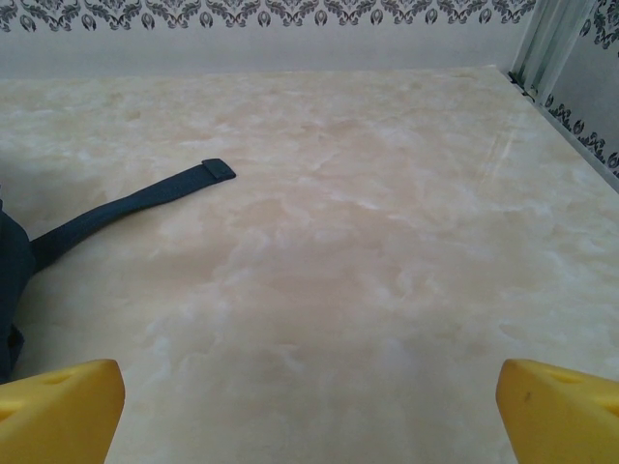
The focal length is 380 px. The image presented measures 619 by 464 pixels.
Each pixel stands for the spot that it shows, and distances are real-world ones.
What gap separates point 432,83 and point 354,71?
0.083 m

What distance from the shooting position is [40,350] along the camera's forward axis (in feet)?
0.603

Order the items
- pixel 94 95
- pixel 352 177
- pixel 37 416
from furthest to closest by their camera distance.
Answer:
pixel 94 95 → pixel 352 177 → pixel 37 416

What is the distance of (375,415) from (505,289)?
10.5 centimetres

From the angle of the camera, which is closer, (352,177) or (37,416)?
(37,416)

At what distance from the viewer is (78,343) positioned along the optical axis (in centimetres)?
18.6

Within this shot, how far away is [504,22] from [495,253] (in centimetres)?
32.0

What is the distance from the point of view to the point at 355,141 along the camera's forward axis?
313 millimetres

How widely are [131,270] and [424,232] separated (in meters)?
0.179

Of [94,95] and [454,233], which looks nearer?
[454,233]

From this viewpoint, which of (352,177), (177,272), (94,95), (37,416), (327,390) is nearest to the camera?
(37,416)

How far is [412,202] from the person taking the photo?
262 millimetres

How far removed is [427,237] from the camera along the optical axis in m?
0.239

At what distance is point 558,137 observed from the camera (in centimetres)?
32.3

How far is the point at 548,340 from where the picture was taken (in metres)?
0.191

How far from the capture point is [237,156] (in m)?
0.297

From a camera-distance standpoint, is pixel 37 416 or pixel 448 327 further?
pixel 448 327

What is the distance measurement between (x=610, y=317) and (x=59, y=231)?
32.2cm

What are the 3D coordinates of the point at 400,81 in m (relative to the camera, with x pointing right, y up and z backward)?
(0.095, 0.161, -0.393)

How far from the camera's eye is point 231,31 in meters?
0.400

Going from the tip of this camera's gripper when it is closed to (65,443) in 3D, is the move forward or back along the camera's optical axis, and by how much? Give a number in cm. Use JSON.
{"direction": "back", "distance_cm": 2.1}

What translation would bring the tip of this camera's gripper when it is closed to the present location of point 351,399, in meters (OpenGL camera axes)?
(0.018, -0.038, -0.077)

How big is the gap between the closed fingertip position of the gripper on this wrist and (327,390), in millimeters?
87

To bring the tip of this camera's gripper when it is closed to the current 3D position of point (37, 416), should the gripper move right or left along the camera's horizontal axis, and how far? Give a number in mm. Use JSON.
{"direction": "left", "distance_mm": 48}

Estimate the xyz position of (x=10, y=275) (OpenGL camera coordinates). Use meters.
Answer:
(-0.139, -0.018, -0.174)

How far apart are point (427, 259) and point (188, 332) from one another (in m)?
0.141

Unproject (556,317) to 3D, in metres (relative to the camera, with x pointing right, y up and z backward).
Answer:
(0.131, -0.043, -0.200)
